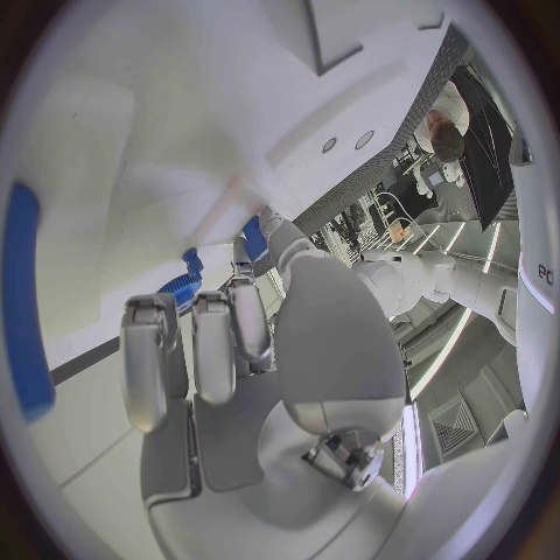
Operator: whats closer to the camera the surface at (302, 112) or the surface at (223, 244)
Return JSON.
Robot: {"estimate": "surface at (302, 112)"}
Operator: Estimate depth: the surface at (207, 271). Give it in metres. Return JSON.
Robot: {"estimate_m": 0.193}
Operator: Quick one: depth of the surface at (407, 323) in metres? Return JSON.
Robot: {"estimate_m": 3.462}
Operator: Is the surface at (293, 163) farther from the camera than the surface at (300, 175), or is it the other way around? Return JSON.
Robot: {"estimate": "surface at (300, 175)"}
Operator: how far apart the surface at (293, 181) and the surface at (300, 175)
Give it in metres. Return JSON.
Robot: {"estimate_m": 0.007}
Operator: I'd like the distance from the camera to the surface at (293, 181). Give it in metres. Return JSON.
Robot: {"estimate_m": 0.126}
